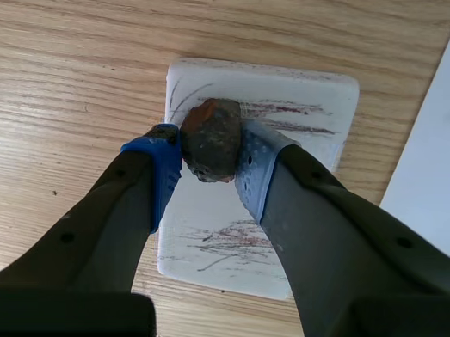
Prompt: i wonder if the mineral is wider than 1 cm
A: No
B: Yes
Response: B: Yes

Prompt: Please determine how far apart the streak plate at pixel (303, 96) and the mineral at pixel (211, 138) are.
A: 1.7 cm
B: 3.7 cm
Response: B: 3.7 cm

